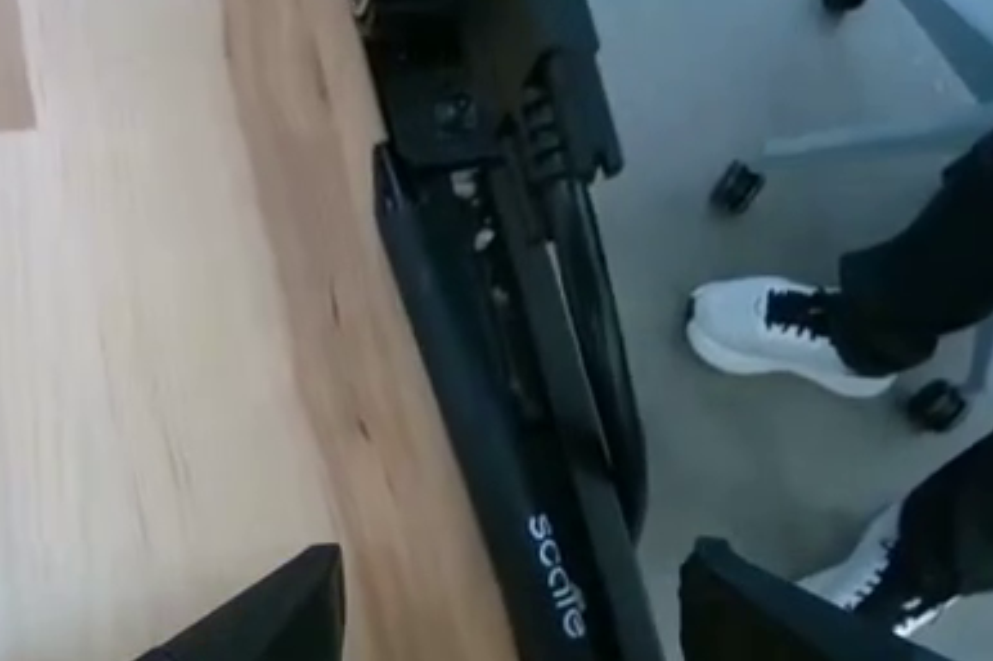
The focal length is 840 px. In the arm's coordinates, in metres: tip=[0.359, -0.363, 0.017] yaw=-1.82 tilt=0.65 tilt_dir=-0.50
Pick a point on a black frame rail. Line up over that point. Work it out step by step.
Black frame rail: pixel (544, 572)
Spot straight below the gripper: (494, 592)
Offset right in the image ≈ 0.007 m
Offset up in the image ≈ 0.003 m
Image right, in the arm's axes = (cos(yaw), sin(yaw)) = (cos(-1.82), sin(-1.82)) = (-0.247, -0.969)
Image up, in the arm's axes = (-sin(yaw), cos(yaw)) = (0.969, -0.247)
Move = offset right × image right + offset up × image up = 0.007 × (-0.247, -0.969) + 0.003 × (0.969, -0.247) = (0.001, -0.008) m
Goal = tip + move = (0.359, -0.363) + (0.001, -0.008) = (0.360, -0.371) m
Length of the move = √(0.001² + (-0.008)²) = 0.008 m
Lined up already (within 0.02 m)? 0.008 < 0.02, so yes
